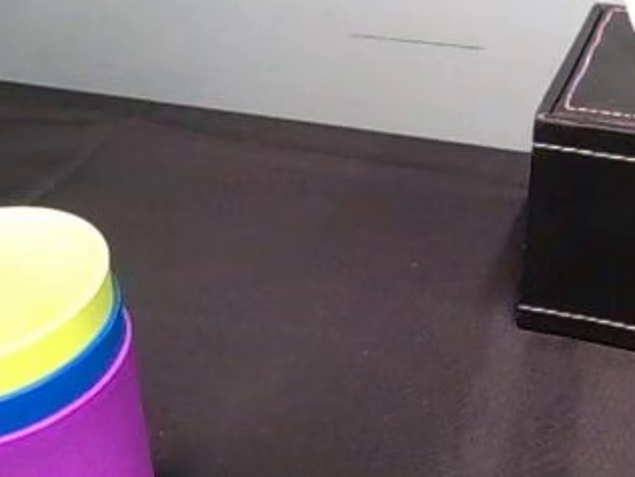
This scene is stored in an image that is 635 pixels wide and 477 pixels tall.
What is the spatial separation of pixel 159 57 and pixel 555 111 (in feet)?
2.087

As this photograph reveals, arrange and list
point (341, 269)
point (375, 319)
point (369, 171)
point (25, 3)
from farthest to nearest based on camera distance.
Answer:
1. point (25, 3)
2. point (369, 171)
3. point (341, 269)
4. point (375, 319)

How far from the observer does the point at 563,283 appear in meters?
0.296

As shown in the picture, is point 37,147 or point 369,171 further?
point 37,147

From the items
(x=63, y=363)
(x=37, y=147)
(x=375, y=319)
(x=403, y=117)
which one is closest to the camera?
(x=63, y=363)

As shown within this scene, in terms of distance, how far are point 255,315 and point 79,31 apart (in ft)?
2.031

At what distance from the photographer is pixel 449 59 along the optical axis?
704 mm

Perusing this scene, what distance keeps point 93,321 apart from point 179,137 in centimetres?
30.2

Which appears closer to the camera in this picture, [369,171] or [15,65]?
[369,171]

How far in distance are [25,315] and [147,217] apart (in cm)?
18.6

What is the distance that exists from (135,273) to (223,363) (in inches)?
3.13

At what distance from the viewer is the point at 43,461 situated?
0.628 ft

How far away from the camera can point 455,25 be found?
0.685 metres

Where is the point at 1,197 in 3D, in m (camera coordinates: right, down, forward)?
(-0.161, -0.020, 0.440)

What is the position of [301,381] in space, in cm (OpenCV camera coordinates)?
(-0.6, 5.5, 30.4)

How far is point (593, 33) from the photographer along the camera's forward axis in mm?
325

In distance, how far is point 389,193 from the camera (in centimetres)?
41.4

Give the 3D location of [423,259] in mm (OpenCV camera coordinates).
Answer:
(49, 10, 362)

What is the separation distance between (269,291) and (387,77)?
431 mm

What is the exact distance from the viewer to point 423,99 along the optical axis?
28.97 inches

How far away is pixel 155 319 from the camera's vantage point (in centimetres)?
34.5

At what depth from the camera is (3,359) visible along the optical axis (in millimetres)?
175

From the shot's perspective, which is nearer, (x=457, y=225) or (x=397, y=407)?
(x=397, y=407)
